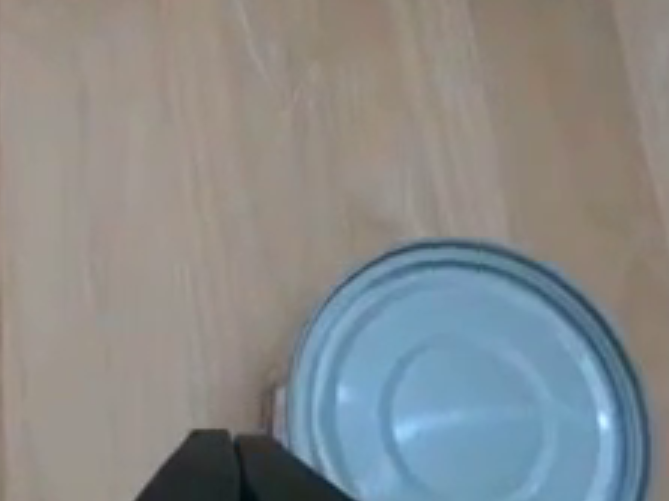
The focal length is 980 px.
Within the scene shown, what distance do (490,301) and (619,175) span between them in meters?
0.086

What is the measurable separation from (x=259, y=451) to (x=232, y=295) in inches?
6.02

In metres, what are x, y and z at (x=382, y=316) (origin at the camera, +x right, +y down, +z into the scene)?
(0.010, 0.015, 0.226)

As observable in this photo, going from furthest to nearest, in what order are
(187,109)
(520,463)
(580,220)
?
1. (580,220)
2. (187,109)
3. (520,463)

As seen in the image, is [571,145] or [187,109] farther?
[571,145]

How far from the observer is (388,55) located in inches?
11.49

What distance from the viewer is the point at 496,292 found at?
0.237 m

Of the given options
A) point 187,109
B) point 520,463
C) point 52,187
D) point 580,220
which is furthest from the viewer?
point 580,220

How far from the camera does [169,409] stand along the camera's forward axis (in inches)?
9.25

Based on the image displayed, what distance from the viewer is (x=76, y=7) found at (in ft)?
0.872

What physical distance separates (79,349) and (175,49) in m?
0.091

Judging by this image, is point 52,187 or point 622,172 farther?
point 622,172

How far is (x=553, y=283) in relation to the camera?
242mm

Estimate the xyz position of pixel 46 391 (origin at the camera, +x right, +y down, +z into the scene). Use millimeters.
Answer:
(-70, 34, 226)

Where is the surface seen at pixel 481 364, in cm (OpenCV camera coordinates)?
(3.2, 2.6, 23.0)

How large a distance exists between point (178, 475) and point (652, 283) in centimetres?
22.6

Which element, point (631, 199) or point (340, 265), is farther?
point (631, 199)

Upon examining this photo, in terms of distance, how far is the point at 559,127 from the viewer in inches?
11.85

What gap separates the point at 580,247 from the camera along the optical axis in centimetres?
28.8

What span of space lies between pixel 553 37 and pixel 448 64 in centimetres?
3.7

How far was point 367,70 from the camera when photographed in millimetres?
288

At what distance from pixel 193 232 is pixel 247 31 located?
0.212ft

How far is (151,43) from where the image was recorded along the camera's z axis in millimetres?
269
